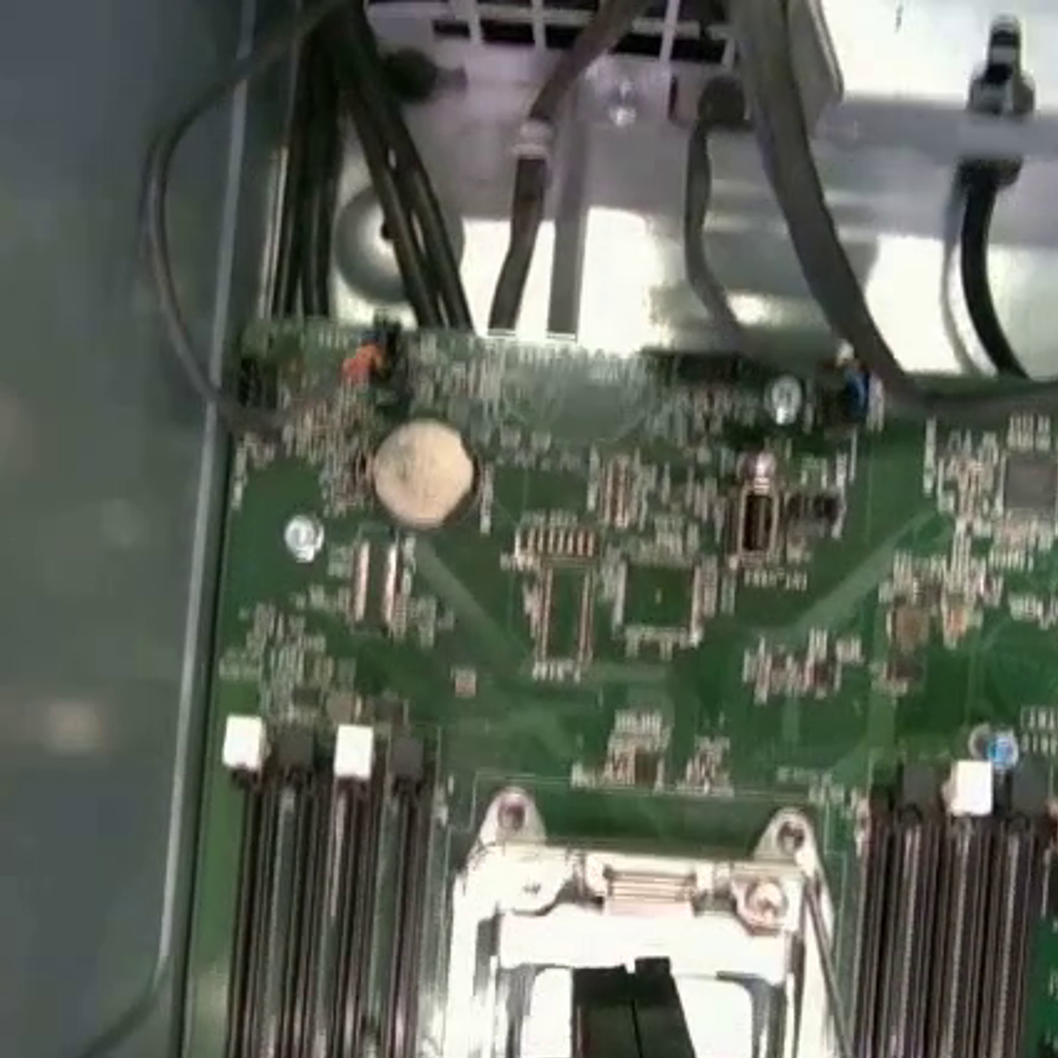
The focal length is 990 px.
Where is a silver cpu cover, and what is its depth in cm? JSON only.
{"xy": [743, 927], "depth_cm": 19.1}
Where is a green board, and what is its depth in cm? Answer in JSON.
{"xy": [583, 641], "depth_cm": 19.9}
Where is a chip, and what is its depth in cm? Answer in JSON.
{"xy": [1031, 486], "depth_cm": 20.0}
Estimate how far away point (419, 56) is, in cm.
21.1
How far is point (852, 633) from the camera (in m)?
0.199
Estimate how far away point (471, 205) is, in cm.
21.8
